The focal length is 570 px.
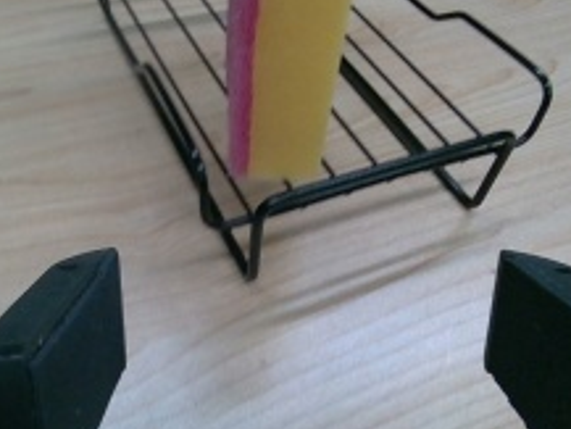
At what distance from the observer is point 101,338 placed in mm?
90

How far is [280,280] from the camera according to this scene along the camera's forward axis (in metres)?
0.217

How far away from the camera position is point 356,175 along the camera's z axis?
191mm

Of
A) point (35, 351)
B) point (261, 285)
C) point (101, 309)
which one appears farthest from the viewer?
point (261, 285)

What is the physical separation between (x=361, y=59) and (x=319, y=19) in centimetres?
16.4

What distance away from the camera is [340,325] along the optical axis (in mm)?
208

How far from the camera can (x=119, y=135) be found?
0.844ft

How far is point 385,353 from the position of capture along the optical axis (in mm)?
202

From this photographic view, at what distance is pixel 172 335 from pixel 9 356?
132 mm

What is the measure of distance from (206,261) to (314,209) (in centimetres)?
5.3

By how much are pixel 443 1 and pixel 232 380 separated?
0.960 ft

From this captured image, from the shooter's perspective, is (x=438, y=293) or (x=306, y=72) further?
(x=438, y=293)

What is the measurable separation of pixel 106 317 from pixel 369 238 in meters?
0.158

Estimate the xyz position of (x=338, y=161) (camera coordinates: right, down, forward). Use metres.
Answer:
(0.023, -0.024, 0.266)

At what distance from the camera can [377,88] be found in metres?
0.306

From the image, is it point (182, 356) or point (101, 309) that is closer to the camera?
point (101, 309)

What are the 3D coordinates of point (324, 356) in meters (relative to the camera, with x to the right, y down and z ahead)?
(0.013, 0.050, 0.198)

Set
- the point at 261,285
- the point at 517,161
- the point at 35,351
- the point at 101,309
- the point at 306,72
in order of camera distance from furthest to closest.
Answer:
the point at 517,161 > the point at 261,285 > the point at 306,72 > the point at 101,309 > the point at 35,351

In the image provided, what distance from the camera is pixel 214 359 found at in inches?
7.54

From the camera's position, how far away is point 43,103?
265 mm

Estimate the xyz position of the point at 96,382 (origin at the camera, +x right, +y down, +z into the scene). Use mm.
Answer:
(-30, 26, 86)

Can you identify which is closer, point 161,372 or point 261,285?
point 161,372

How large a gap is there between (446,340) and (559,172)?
0.393 ft
